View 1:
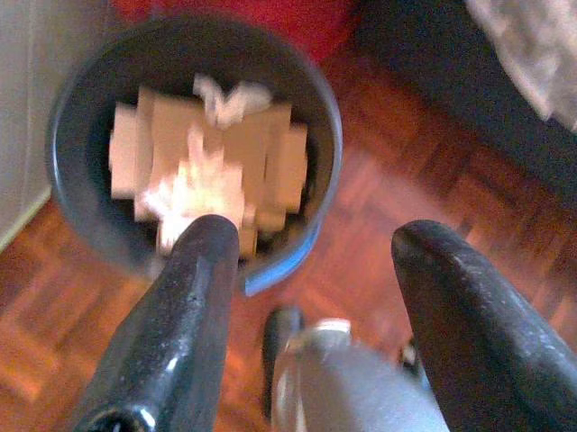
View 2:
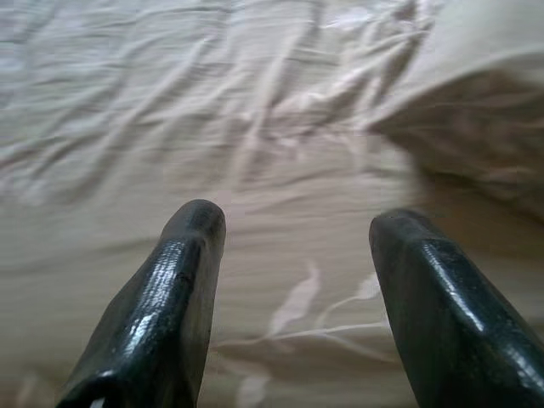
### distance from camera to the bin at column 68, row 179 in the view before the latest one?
around 15.4 inches

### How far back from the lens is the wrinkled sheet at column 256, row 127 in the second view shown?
around 15.0 inches

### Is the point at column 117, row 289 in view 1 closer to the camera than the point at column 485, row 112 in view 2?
no

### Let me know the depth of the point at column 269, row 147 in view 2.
around 14.4 inches

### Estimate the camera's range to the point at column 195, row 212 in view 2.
around 3.5 inches

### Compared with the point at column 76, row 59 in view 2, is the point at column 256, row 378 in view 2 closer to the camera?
yes

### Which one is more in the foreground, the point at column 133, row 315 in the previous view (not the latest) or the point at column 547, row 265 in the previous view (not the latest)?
the point at column 133, row 315 in the previous view (not the latest)

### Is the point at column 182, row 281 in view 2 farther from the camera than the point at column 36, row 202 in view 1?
no

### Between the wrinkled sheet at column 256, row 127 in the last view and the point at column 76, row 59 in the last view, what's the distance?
around 11.4 inches

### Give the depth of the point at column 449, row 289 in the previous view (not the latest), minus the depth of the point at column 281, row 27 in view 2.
-16.2 inches

